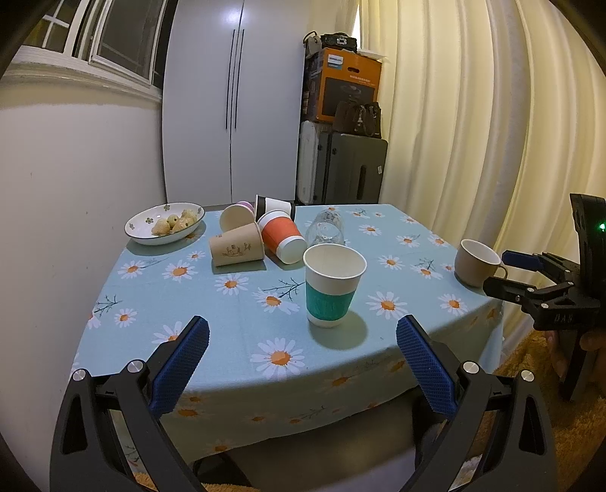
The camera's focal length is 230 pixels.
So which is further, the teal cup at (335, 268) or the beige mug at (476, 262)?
the beige mug
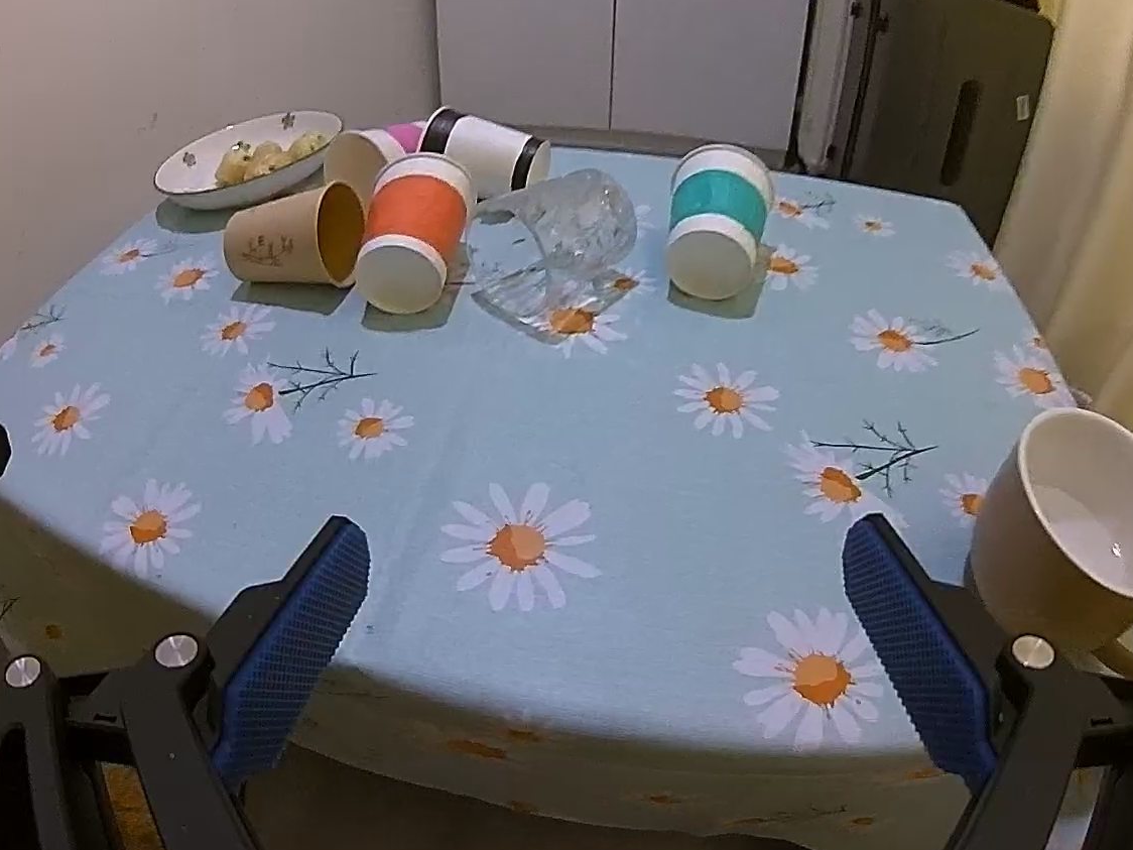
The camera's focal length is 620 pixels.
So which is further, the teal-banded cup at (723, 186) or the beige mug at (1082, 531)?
the teal-banded cup
